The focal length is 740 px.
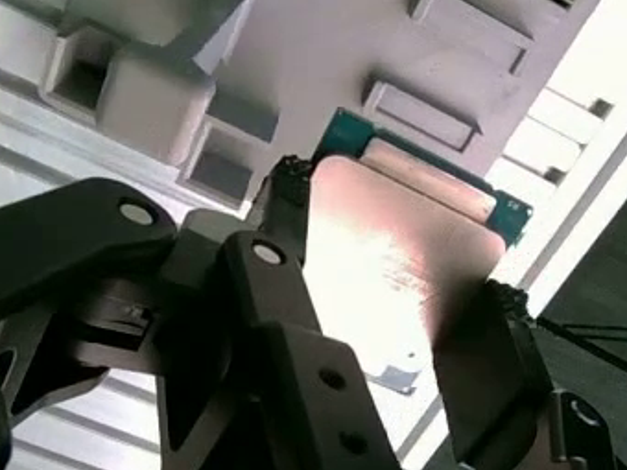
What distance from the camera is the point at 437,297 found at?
15.1 cm

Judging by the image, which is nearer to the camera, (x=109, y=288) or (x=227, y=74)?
(x=109, y=288)

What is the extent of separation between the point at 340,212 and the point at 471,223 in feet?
0.085

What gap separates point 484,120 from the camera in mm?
365

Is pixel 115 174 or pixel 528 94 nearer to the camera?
pixel 528 94

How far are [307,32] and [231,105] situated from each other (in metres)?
0.049

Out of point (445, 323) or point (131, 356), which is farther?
point (445, 323)

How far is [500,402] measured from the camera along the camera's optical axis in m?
0.126

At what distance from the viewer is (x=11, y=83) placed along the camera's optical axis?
378 mm

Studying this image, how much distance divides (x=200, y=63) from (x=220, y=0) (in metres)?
0.076

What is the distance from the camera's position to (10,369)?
8.9 centimetres

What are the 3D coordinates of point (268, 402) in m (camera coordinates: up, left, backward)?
(-0.019, 0.005, -0.082)

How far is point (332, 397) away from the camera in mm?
81

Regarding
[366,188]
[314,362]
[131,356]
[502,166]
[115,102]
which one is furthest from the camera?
[502,166]

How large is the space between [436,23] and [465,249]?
0.698 ft

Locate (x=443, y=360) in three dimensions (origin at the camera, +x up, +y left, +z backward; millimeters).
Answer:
(-27, -28, -153)

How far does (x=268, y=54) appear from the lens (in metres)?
0.358

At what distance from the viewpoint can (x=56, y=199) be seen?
101 millimetres

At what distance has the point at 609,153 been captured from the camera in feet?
1.232

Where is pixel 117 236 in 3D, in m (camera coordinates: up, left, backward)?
(0.000, 0.026, -0.100)

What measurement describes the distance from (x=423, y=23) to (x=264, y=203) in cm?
22.8

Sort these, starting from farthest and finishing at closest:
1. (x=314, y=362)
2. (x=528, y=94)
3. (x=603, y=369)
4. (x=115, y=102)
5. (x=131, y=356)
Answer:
(x=603, y=369) → (x=528, y=94) → (x=115, y=102) → (x=131, y=356) → (x=314, y=362)

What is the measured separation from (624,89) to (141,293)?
12.70 inches
